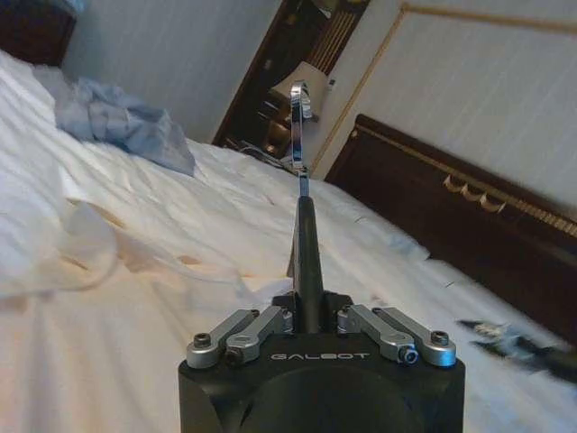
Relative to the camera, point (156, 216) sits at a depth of 0.67 m.
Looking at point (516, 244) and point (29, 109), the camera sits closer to point (29, 109).
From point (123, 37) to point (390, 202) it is 2.61 m.
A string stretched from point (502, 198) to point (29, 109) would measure 1.94 m.
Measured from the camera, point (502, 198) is 1.78 m away.
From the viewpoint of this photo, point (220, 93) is 3.69 m away.
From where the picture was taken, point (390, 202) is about 2.21 m away.
